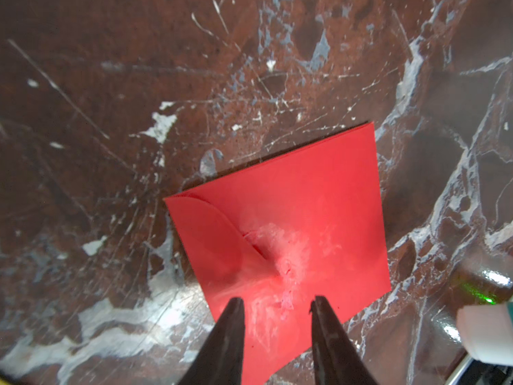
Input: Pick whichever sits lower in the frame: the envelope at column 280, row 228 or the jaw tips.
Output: In the frame, the jaw tips appear lower than the envelope at column 280, row 228.
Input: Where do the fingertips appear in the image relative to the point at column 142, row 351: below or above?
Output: The fingertips appear above the point at column 142, row 351 in the image.
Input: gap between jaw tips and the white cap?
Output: 4 inches.
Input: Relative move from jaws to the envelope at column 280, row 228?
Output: 0 inches to the right, 1 inch up and 1 inch forward in the gripper frame.
